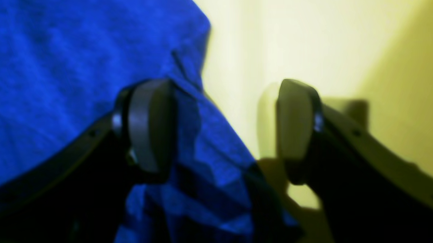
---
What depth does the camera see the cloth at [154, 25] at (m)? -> 0.110 m
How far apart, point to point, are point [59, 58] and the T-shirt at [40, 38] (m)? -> 0.023 m
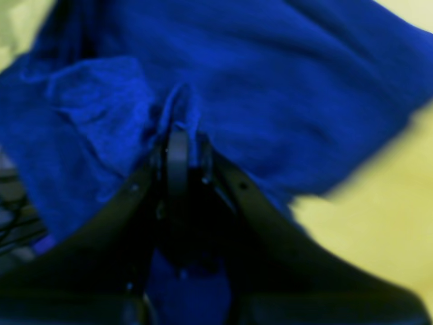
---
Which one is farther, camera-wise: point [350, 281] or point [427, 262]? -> point [427, 262]
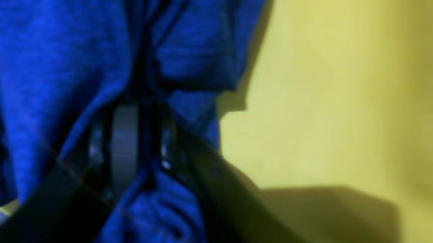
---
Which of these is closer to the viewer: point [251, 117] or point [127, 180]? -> point [127, 180]
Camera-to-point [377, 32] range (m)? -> 0.127 m
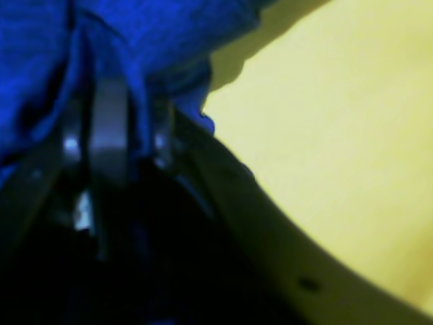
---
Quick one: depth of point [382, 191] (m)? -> 0.140 m
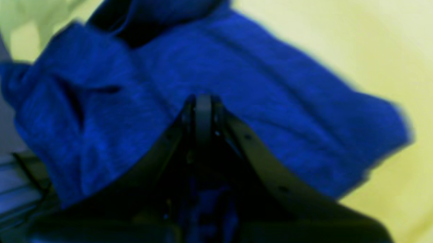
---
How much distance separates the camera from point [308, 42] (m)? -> 0.148 m
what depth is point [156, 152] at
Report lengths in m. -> 0.075 m
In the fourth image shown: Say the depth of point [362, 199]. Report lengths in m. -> 0.141 m
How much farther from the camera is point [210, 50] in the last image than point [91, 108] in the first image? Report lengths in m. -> 0.046 m
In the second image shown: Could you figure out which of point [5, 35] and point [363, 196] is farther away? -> point [5, 35]
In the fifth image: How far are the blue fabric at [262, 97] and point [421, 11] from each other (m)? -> 0.127 m
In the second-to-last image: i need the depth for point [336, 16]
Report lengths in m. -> 0.138 m
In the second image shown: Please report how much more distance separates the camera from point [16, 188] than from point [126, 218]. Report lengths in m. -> 0.142 m
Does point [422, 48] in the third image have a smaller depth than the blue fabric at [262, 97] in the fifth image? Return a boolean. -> true
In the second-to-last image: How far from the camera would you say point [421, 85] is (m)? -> 0.137 m
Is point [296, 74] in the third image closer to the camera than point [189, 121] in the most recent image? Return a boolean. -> false
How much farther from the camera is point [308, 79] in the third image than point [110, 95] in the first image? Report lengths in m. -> 0.021 m
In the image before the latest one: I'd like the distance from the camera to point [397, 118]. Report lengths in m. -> 0.139 m
